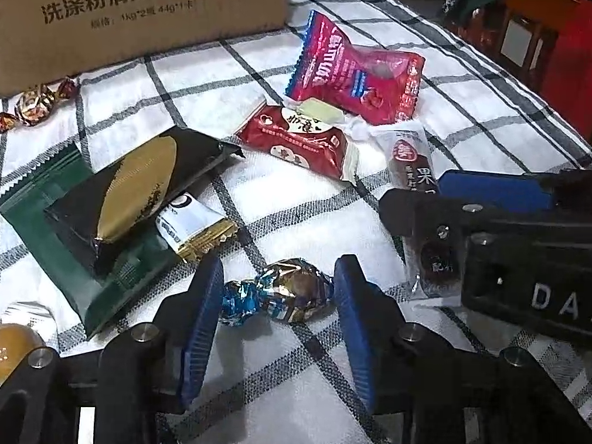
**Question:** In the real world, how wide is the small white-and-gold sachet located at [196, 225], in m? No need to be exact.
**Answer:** approx. 0.02 m

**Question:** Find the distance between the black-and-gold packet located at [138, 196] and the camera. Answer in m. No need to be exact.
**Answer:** approx. 0.13 m

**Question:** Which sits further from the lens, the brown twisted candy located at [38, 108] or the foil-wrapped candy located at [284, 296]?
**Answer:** the brown twisted candy

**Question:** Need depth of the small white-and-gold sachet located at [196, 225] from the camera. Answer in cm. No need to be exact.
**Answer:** approx. 13 cm

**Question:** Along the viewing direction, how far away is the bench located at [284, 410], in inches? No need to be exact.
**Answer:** approx. 4 in

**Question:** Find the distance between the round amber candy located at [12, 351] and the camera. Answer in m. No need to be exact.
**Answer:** approx. 0.09 m

